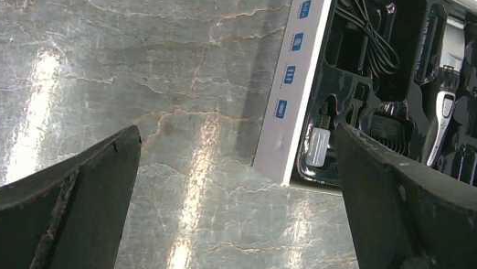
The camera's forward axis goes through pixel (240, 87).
Input: Estimate where the black-and-silver clipper is relative to the camera in 3D, returning x, y, z in centimeters with axes x right, y forward, z up.
Output: (20.4, 35.2, 0.2)
